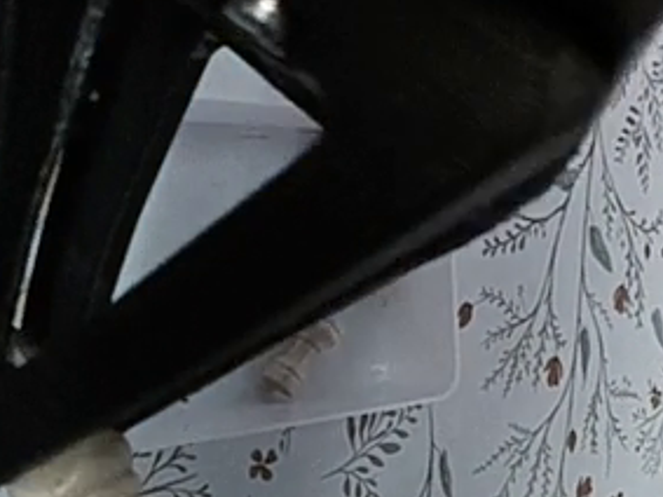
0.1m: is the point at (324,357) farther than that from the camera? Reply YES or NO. YES.
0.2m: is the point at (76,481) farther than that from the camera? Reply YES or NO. NO.
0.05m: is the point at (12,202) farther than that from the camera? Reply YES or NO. YES.
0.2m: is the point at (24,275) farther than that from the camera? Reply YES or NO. NO.
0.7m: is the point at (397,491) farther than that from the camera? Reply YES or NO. NO.
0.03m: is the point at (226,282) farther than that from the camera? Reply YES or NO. YES.
